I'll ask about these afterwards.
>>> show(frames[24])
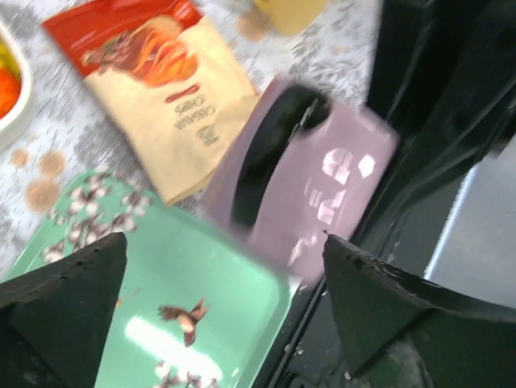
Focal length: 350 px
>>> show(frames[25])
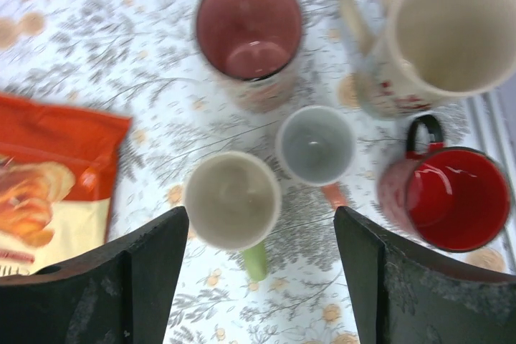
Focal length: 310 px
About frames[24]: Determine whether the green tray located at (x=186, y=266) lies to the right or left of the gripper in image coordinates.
left
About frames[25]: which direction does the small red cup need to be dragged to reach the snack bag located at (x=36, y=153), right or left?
left
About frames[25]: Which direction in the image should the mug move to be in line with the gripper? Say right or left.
left
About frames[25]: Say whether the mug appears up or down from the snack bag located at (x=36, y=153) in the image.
up
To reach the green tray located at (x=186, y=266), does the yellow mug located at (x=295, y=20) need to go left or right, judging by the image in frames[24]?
left
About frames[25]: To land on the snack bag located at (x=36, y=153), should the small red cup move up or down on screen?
down
